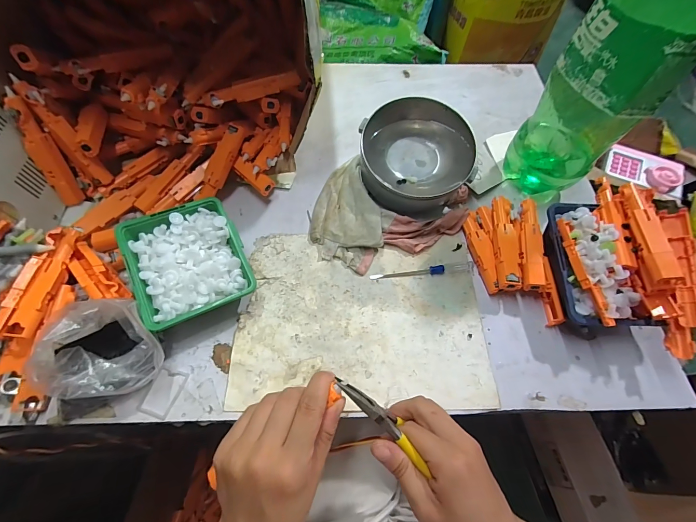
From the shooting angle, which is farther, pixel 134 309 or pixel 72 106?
pixel 72 106

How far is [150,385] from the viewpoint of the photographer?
325 mm

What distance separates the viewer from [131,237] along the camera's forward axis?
34.3 centimetres

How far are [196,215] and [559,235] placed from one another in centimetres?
40.5

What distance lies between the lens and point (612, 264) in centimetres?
33.2

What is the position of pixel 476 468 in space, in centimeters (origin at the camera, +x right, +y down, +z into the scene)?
(8.9, 14.4, 22.3)

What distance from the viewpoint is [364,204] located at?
412 millimetres

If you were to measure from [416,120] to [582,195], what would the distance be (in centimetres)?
25.6

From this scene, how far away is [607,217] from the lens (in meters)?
0.355

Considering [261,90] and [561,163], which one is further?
[561,163]

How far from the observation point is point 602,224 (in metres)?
0.348

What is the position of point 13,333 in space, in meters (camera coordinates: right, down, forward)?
(-0.314, 0.069, 0.302)

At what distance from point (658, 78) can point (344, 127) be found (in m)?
0.365

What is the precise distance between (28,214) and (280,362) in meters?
0.324

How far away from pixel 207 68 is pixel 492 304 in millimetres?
449

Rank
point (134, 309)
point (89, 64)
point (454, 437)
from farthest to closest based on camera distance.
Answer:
point (89, 64)
point (134, 309)
point (454, 437)

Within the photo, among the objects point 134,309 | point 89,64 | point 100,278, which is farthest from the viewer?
point 89,64

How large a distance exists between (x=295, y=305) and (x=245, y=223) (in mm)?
137

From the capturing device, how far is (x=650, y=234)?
1.067 feet

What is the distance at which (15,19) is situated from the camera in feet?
1.138

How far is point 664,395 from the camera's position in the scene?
0.339 meters

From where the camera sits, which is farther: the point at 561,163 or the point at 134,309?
the point at 561,163

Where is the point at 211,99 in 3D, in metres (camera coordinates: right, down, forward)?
(-0.164, -0.193, 0.386)
